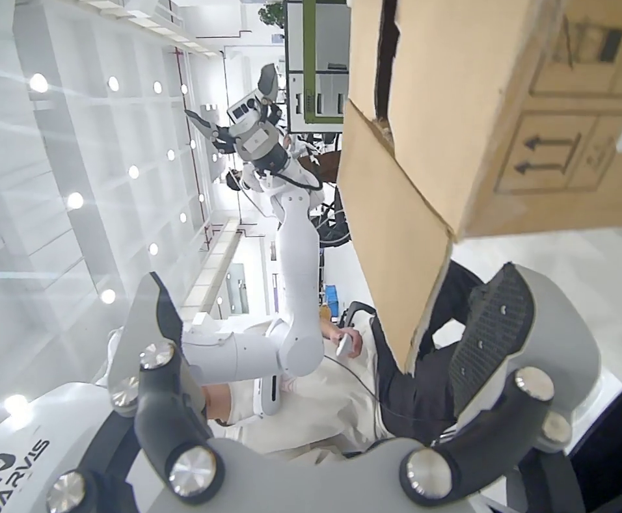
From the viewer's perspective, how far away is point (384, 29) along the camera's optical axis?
23.8 centimetres

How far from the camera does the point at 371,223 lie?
27.6 centimetres

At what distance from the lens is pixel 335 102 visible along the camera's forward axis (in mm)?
1802

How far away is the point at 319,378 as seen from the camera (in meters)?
1.006

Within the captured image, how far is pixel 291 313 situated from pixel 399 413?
17.93 inches

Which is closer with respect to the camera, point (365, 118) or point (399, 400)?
point (365, 118)

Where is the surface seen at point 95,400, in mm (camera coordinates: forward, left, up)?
(362, 257, -170)

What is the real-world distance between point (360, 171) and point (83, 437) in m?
0.380

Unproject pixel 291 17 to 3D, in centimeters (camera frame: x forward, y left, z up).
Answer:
(161.0, 11.8, 125.6)

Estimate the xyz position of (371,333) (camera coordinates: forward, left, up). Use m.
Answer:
(1.020, -0.185, -0.257)

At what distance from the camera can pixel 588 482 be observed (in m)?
0.505

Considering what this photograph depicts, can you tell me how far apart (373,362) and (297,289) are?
0.516 metres

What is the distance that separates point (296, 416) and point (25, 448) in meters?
0.773

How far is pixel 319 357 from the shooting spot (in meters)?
0.632

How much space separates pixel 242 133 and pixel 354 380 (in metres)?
0.846

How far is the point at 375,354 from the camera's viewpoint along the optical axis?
977mm

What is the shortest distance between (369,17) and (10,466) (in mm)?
514

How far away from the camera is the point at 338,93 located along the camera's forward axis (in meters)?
1.779

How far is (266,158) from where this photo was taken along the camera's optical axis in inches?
20.33
